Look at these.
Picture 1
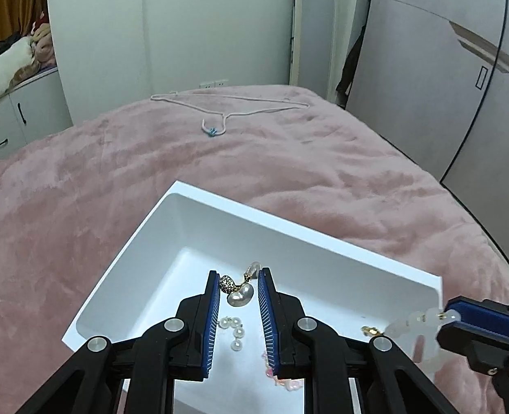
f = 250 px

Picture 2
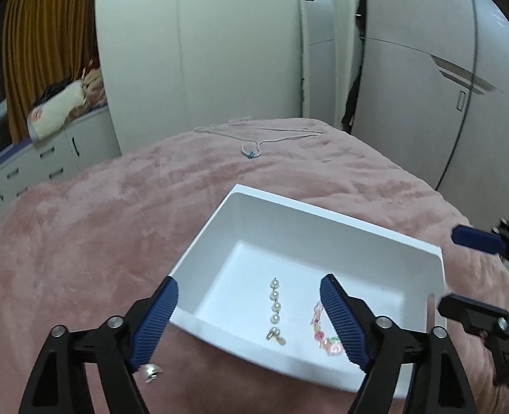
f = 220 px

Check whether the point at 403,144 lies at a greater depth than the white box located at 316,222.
yes
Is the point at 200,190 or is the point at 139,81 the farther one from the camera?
the point at 139,81
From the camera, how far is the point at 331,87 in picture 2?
~146.0 centimeters
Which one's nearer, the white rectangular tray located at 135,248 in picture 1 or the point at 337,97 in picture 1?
the white rectangular tray located at 135,248 in picture 1
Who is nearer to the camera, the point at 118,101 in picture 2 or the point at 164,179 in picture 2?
the point at 164,179 in picture 2
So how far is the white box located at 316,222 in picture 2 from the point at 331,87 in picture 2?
~163.1 centimeters
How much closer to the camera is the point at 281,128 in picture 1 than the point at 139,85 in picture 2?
32.0 centimeters
